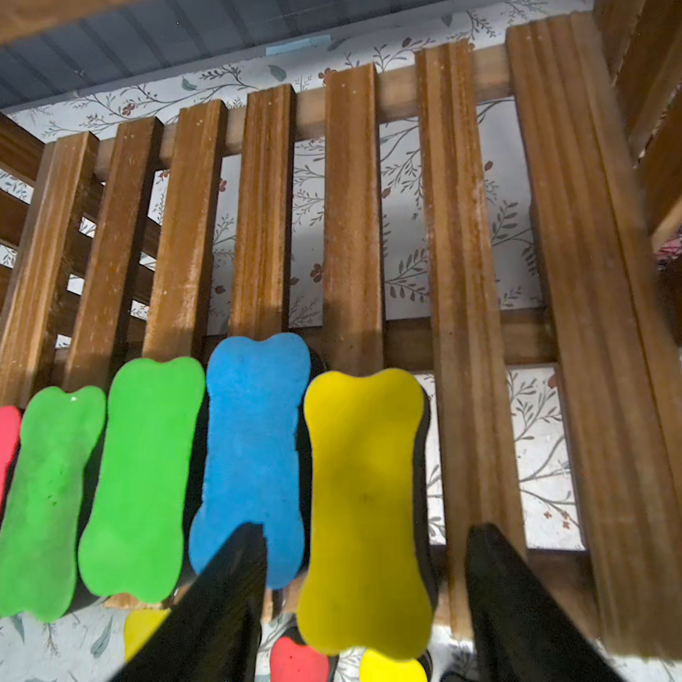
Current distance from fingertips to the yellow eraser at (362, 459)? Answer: The yellow eraser lies roughly 26 millimeters from the fingertips.
